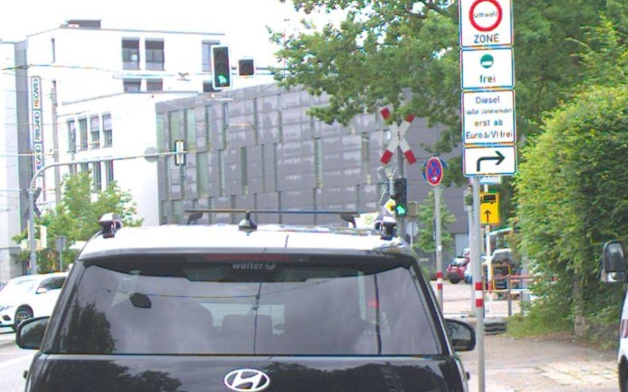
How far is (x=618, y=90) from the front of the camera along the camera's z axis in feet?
149

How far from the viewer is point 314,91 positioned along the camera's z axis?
2177 inches

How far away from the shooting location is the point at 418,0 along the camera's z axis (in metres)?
54.2

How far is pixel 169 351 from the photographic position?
9.78 meters

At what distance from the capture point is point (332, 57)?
55612mm

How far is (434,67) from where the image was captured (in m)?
53.5

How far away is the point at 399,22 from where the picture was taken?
53343 mm

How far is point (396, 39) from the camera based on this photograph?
173 ft
